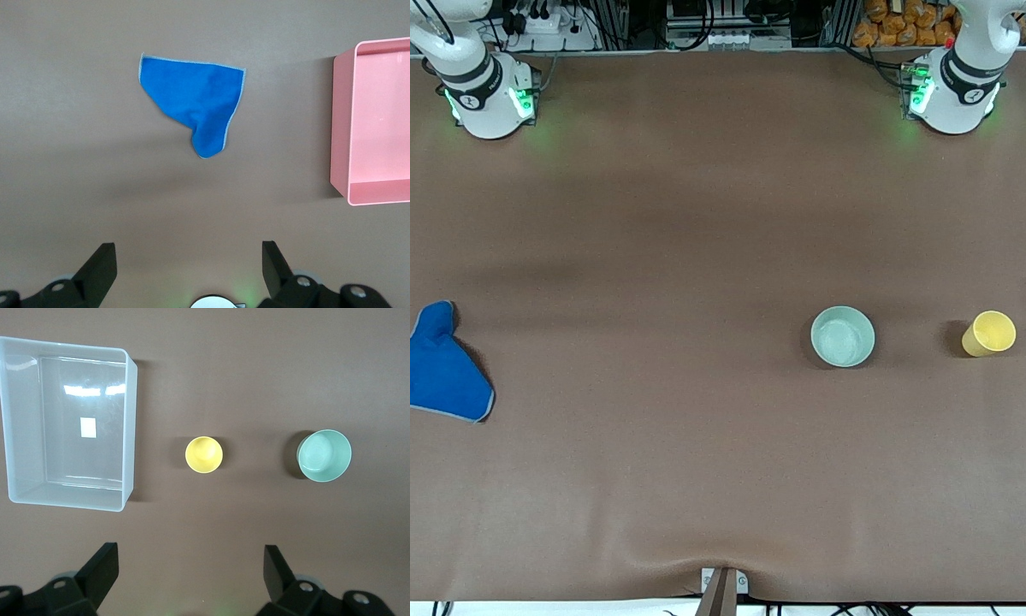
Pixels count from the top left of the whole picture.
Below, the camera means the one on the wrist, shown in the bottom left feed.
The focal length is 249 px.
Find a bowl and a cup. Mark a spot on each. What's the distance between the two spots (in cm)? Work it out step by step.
Bowl: at (323, 455), depth: about 60.0 cm
Cup: at (204, 454), depth: about 59.3 cm
Offset across the image: about 29.1 cm
Depth offset = 60.0 - 59.3 = 0.7 cm
Straight-line distance = sqrt(offset across the image^2 + depth offset^2) = sqrt(29.1^2 + 0.7^2) = 29.1 cm
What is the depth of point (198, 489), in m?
0.618
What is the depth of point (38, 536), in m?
0.641
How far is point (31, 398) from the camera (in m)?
0.548
